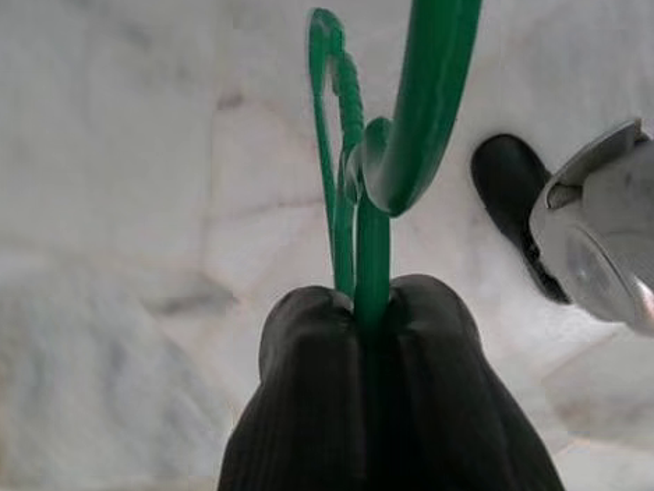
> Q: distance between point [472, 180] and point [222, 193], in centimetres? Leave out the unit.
28
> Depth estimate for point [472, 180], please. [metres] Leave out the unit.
0.61
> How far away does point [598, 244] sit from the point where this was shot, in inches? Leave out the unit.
11
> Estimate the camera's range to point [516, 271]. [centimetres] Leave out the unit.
62
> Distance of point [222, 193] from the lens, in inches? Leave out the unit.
26
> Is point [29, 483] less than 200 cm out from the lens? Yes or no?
Yes
